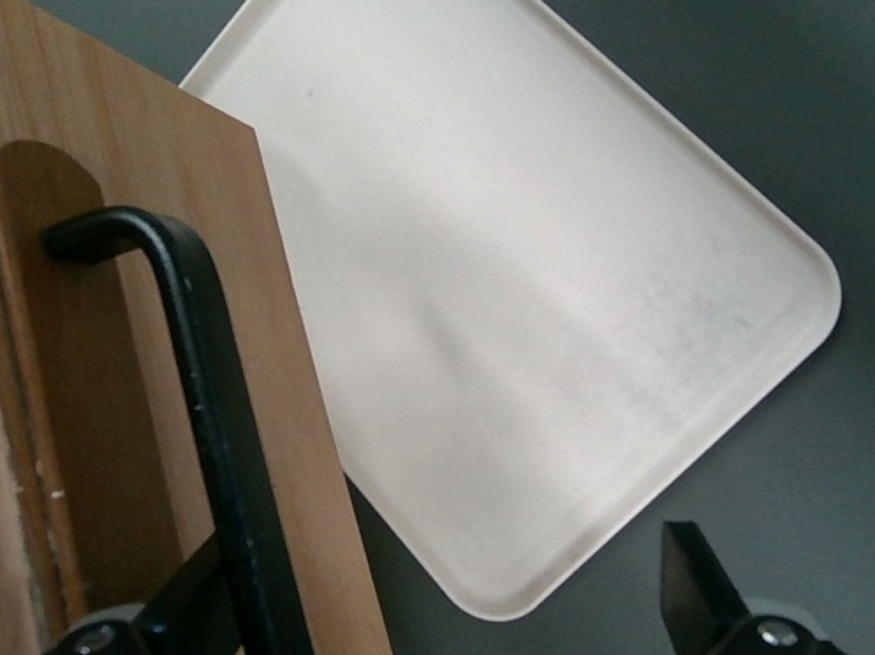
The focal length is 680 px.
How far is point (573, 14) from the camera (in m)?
0.378
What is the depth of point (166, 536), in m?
0.150
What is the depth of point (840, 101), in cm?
34.0
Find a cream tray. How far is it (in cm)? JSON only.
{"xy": [543, 319], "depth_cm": 37.7}
